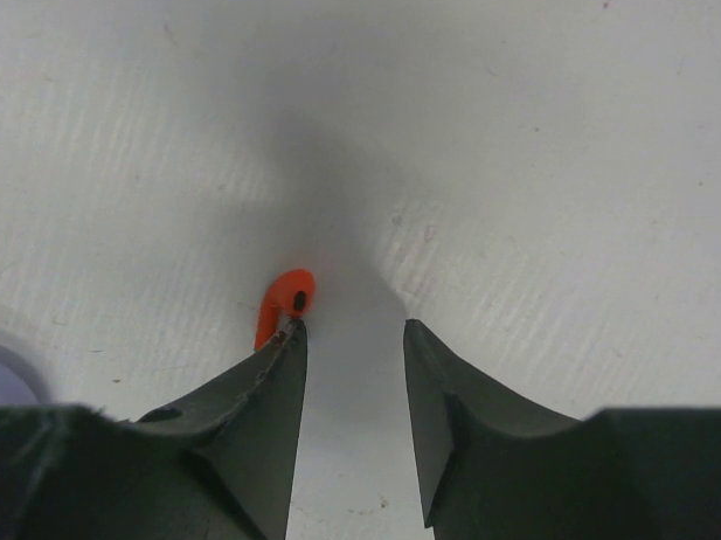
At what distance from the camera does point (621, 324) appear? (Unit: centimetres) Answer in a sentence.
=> Point (621, 324) has a depth from the camera of 16.8 centimetres.
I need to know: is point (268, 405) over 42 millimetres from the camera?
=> yes
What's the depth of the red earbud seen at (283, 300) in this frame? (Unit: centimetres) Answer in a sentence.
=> From the viewpoint of this photo, the red earbud seen at (283, 300) is 14.7 centimetres away.
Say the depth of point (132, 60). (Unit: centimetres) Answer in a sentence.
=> The range from the camera to point (132, 60) is 12.9 centimetres.
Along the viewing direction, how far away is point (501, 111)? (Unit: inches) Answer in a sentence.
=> The distance from the camera to point (501, 111) is 5.7 inches.
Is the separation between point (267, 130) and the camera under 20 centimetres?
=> yes
